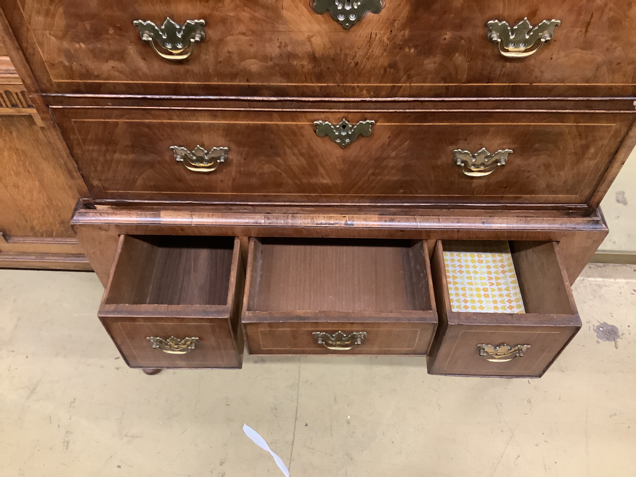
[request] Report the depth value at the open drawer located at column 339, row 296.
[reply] Roughly 1426 mm.
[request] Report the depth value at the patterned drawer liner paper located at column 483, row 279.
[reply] Roughly 1472 mm.
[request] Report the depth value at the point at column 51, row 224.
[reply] Roughly 1565 mm.
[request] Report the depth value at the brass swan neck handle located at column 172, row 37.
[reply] Roughly 1065 mm.
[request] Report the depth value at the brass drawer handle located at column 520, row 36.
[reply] Roughly 1058 mm.
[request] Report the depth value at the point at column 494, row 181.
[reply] Roughly 1267 mm.
